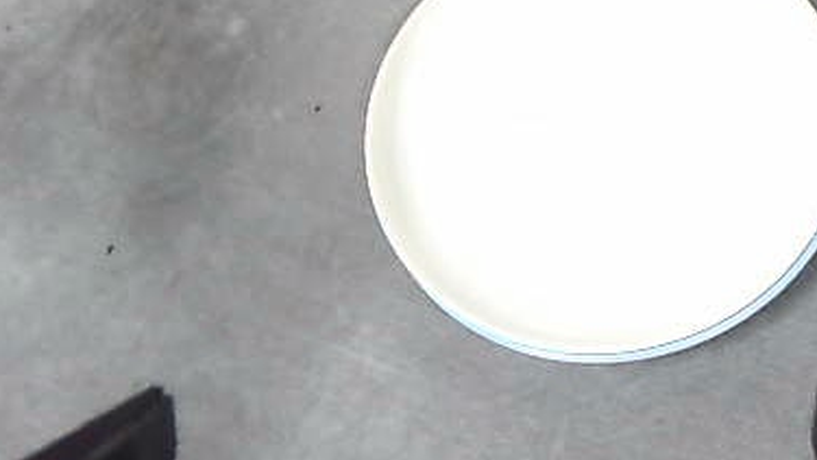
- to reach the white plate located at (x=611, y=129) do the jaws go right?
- yes
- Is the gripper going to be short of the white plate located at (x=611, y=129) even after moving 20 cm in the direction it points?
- yes
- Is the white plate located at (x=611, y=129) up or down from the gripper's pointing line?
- down
